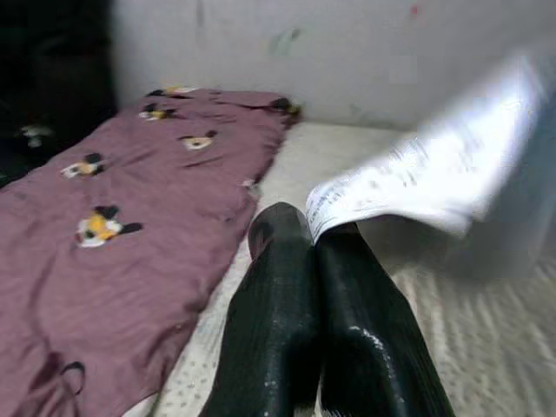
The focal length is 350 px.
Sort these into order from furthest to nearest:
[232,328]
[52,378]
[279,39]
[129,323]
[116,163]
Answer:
[279,39]
[116,163]
[129,323]
[52,378]
[232,328]

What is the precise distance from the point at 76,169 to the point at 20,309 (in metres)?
0.469

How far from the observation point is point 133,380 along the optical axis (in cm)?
43.2

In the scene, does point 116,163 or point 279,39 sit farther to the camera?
point 279,39

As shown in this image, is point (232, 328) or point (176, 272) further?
point (176, 272)

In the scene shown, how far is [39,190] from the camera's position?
2.712ft

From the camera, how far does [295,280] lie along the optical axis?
6.4 cm

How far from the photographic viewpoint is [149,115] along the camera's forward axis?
1181 millimetres

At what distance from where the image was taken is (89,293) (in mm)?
559

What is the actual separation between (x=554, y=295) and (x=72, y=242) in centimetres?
85.8

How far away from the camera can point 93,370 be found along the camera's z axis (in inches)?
17.37

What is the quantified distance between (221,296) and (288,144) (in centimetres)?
63.6

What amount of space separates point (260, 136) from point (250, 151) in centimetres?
10.2

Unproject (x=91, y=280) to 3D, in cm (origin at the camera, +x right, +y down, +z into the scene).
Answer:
(-30.3, 12.1, 58.4)

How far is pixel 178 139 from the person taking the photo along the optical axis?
104.3cm

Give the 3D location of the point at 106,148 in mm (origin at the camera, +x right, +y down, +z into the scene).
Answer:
(-472, -161, 986)

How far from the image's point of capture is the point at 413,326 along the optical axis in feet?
0.206

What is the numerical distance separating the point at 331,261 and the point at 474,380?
518 mm

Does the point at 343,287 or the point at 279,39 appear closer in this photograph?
the point at 343,287

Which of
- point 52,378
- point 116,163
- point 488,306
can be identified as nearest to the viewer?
point 52,378

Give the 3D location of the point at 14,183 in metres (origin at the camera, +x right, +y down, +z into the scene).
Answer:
(-0.630, -0.056, 0.856)

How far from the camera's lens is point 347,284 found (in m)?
0.065

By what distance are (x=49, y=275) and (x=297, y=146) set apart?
2.428 ft
